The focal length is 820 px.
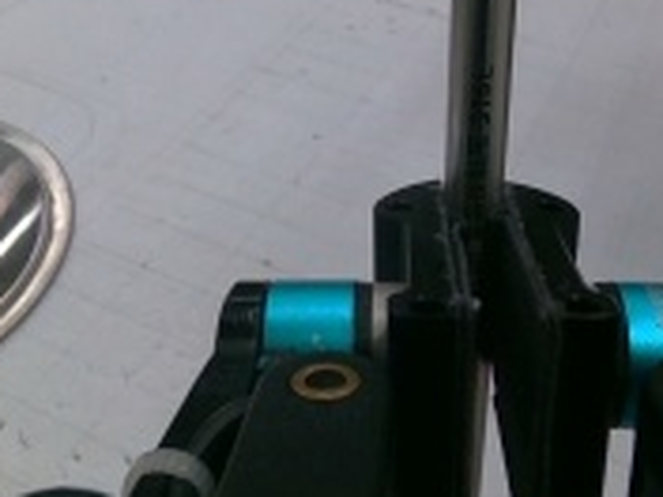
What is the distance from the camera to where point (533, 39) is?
1.241 ft

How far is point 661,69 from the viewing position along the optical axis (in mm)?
361

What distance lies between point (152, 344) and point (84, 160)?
0.096m

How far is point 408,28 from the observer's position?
0.382 meters

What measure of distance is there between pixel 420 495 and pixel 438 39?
1.047 ft

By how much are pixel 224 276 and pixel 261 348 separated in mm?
199

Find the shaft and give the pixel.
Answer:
(476,84)

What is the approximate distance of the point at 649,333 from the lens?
74 millimetres

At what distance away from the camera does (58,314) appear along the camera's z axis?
0.268m

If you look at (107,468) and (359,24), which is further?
(359,24)

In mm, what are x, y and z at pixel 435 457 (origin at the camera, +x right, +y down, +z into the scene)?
(11, 21, 82)

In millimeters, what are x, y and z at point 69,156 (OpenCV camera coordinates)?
(-100, -36, 320)

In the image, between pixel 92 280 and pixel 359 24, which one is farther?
pixel 359 24

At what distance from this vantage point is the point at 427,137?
327 mm

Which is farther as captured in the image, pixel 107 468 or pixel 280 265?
pixel 280 265

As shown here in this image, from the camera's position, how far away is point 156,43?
0.373 m

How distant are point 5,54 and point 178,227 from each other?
0.461 feet

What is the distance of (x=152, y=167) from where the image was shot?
0.315 m
